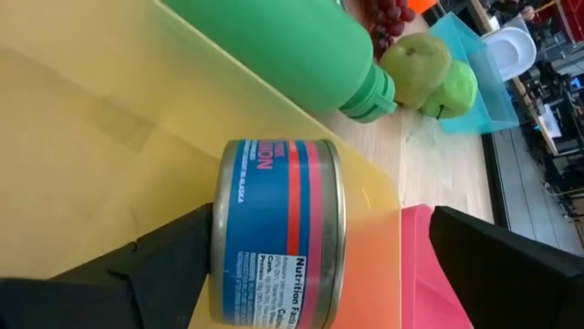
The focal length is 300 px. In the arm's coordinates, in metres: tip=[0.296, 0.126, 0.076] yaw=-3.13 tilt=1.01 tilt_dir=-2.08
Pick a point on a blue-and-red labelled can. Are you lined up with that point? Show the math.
Blue-and-red labelled can: at (275, 232)
Going straight down, the gripper lands at: (321, 215)
Offset right in the picture ≈ -0.021 m
Offset up in the picture ≈ -0.009 m
Picture right, in the arm's axes = (cos(yaw), sin(yaw)) = (cos(-3.13), sin(-3.13)) = (-1.000, -0.012)
Picture up, in the arm's axes = (-sin(yaw), cos(yaw)) = (0.012, -1.000)
Move = offset right * picture right + offset up * picture up = -0.021 * (-1.000, -0.012) + (-0.009) * (0.012, -1.000) = (0.021, 0.009) m
Goal = tip + move = (0.296, 0.126) + (0.021, 0.009) = (0.317, 0.135) m
Length of the move = sqrt(0.021^2 + 0.009^2) = 0.023 m
Lined up (within 0.02 m)? 0.023 >= 0.02, so no
